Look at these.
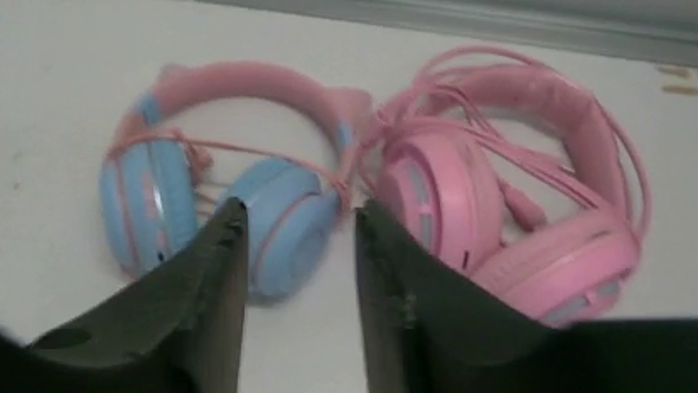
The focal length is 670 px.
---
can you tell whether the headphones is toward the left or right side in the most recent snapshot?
Left.

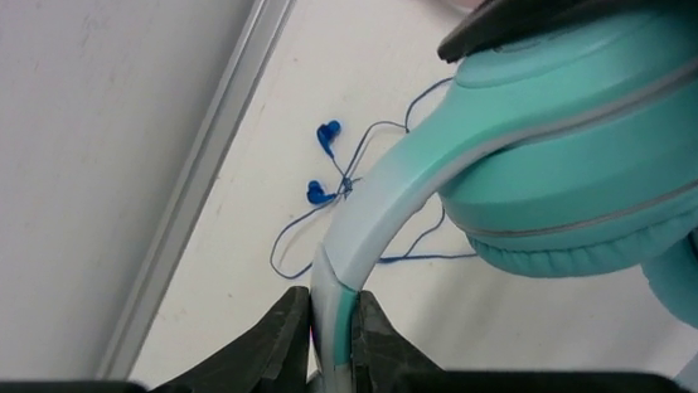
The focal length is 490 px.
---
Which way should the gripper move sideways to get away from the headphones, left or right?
Left.

